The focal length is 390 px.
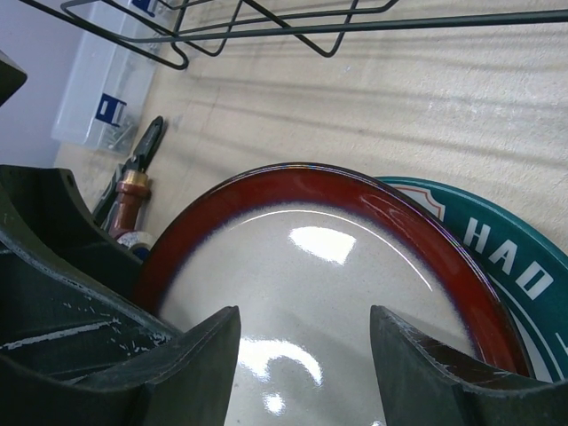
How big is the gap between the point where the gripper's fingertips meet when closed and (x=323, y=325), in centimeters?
2.6

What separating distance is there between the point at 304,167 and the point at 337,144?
0.189ft

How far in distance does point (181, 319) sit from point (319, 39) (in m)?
0.192

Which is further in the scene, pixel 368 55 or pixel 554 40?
pixel 368 55

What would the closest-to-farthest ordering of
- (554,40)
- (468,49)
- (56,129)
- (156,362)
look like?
1. (156,362)
2. (554,40)
3. (468,49)
4. (56,129)

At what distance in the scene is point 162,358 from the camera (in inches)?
3.55

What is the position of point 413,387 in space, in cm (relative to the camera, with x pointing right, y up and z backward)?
(3.0, -4.1, -8.8)

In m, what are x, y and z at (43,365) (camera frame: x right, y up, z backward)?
(-0.101, -0.064, -0.166)

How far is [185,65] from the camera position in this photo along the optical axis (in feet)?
1.217

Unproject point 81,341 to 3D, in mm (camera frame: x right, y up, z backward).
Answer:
(-87, -55, -170)

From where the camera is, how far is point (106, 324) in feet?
0.563

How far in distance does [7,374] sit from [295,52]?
25.9 centimetres

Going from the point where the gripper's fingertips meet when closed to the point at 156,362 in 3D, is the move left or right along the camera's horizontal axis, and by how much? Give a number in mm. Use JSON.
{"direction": "left", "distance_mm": 35}

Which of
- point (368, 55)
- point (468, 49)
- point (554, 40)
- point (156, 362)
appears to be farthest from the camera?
point (368, 55)

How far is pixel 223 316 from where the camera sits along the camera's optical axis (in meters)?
0.128

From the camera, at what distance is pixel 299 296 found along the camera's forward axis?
6.92 inches

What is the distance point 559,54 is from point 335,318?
141 mm

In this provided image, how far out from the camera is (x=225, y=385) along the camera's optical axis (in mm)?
122

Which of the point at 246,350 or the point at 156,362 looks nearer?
the point at 156,362

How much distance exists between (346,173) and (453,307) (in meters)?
0.065

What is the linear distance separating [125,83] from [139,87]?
0.61 inches

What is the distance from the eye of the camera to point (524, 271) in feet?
0.400

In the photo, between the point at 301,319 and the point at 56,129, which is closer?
the point at 301,319

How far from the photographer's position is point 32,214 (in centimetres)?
22.0

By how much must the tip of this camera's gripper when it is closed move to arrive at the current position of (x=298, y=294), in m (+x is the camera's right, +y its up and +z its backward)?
(0.000, 0.001, -0.031)

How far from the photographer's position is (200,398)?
0.311 feet

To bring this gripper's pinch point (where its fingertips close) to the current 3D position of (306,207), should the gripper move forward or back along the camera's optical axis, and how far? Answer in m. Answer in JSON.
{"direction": "forward", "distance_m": 0.028}
